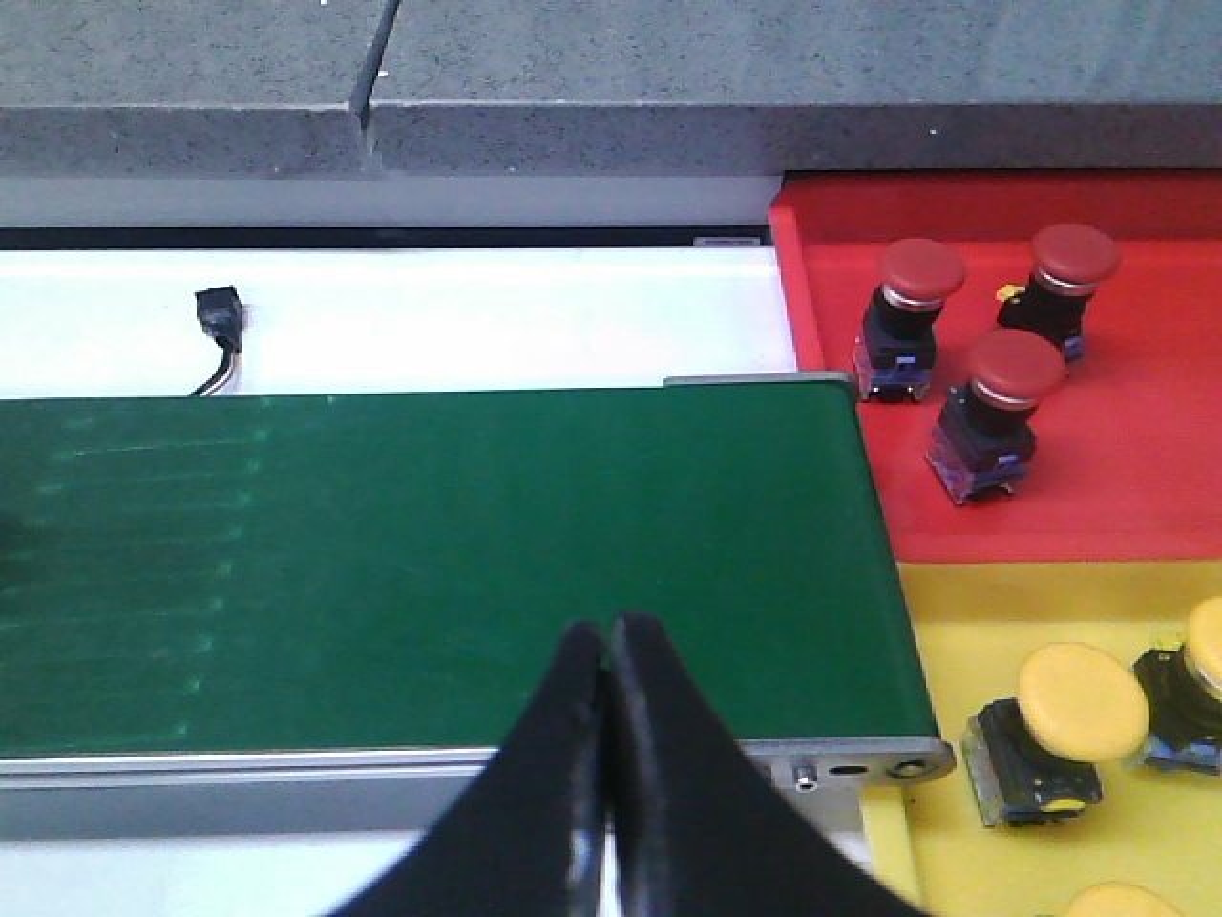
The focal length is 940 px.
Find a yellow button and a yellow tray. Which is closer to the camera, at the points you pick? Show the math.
Yellow button: pixel (1083, 705), depth ≈ 28.5 cm
Yellow tray: pixel (982, 616), depth ≈ 38.5 cm
Depths: 28.5 < 38.5
Answer: yellow button
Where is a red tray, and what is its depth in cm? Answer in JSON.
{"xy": [1121, 486], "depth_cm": 42.8}
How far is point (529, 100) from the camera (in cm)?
47.1
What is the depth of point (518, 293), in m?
0.522
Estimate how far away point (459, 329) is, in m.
0.505
